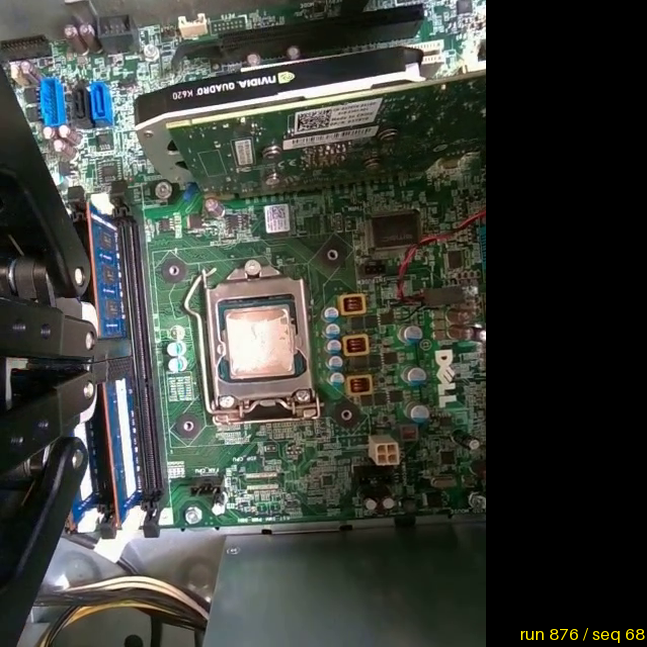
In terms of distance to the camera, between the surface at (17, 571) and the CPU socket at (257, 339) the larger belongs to the CPU socket at (257, 339).
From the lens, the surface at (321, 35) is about 17.6 centimeters away.
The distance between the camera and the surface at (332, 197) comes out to 18.6 centimeters.
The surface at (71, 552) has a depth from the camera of 20.9 centimeters.
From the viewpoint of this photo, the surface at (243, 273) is 18.7 centimeters away.
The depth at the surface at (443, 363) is 18.2 centimeters.
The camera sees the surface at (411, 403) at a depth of 18.2 centimeters.
